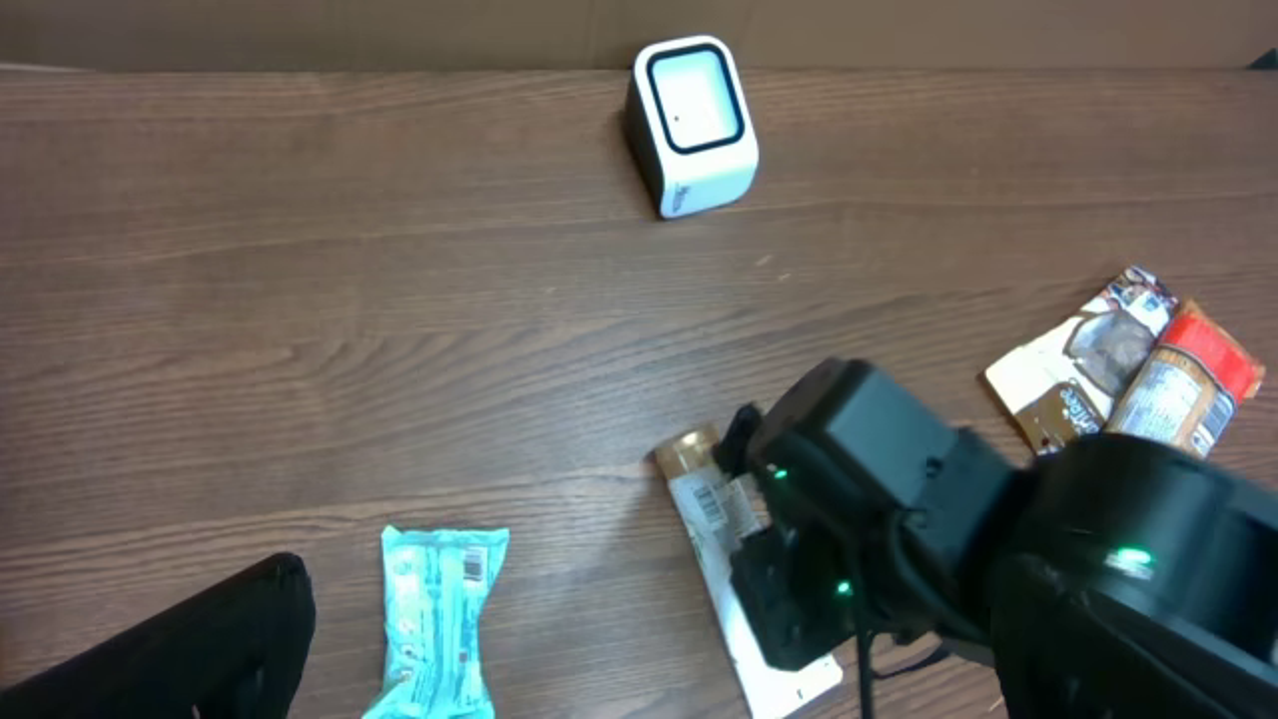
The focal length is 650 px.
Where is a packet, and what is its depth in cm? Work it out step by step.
Pixel: (1059, 380)
Edge pixels: (1065, 319), (1120, 396)
Apparent size = √((1120 - 1065)² + (396 - 319)²) = 95 px
Real size ≈ 8.2 cm
Distance = focal length × real size / apparent size = 650 × 8.2 / 95 = 56.1 cm
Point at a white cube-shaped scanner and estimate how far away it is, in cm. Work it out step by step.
Pixel: (689, 130)
Edge pixels: (663, 42), (711, 207)
Apparent size = √((711 - 663)² + (207 - 42)²) = 172 px
Real size ≈ 13.9 cm
Distance = focal length × real size / apparent size = 650 × 13.9 / 172 = 52.5 cm
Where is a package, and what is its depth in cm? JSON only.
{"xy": [1201, 376], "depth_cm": 56.4}
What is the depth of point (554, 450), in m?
0.50
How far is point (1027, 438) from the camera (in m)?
0.57
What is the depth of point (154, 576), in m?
0.43
